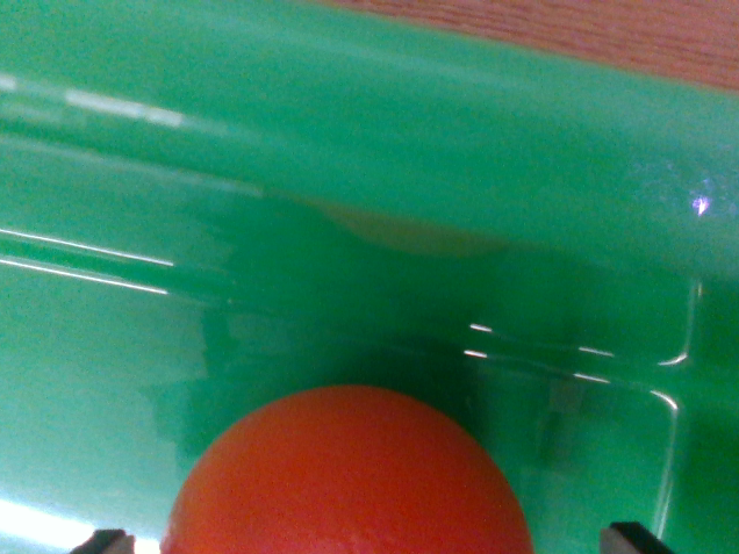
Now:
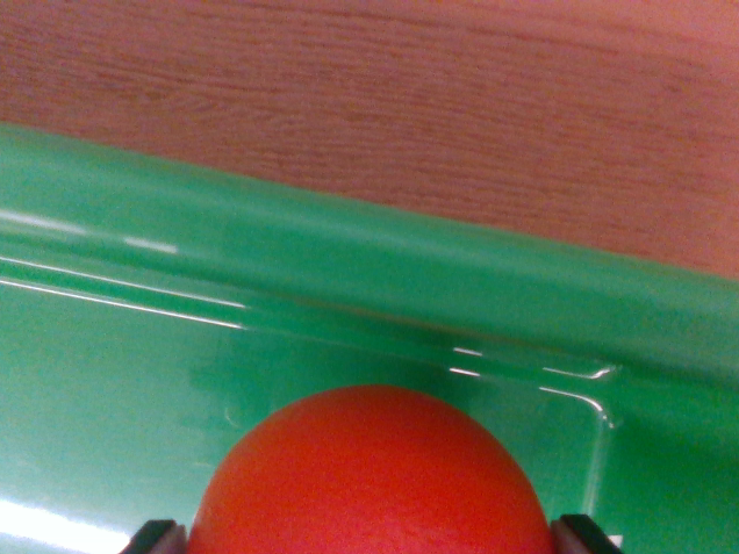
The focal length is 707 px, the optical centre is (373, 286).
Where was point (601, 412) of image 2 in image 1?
[673, 410]
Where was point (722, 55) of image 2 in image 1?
out of view
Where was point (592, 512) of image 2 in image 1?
[661, 532]
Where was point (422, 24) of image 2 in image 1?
out of view
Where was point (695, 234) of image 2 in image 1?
out of view
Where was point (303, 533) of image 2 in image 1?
out of view
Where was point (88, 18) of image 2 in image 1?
out of view
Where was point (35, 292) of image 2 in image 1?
out of view
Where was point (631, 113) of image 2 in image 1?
[709, 43]
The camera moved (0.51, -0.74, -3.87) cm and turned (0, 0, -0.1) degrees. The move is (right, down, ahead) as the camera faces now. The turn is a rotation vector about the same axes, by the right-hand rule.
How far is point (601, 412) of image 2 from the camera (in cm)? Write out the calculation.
In image 1: (673, 410)
Lens distortion: small
Corrected for the turn = (673, 410) rotated by (0, 0, 0.1) degrees = (673, 411)
Parallax in x = 673 - 601 = 72 px
Pixels from centre = 673 - 373 = 300 px
Depth = (focal length * move right - pixels from centre * move ahead) / parallax = (707 * 0.51 - 300 * (-3.87)) / 72 = (360.57 - (-1161)) / 72 = 1521.57 / 72 = 21.1 cm
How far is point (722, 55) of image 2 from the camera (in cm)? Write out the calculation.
In image 1: out of view, so can't triangulate
Estimated depth ~ 21.2 cm
